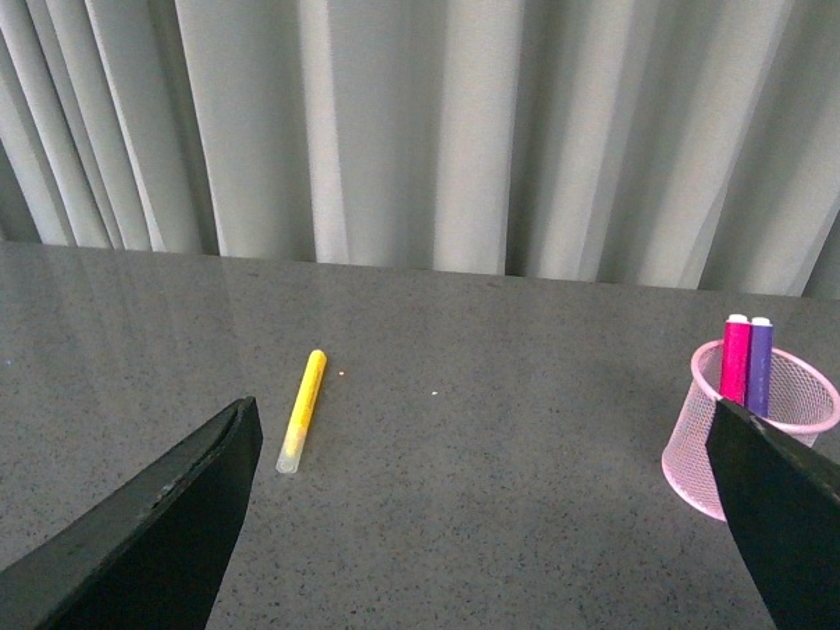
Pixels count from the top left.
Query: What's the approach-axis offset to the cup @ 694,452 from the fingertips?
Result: 202 millimetres or so.
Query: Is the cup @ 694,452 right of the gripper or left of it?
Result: Right for the cup @ 694,452.
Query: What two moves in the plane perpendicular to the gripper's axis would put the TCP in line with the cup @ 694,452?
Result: Shift 177 millimetres to the right and 211 millimetres down.
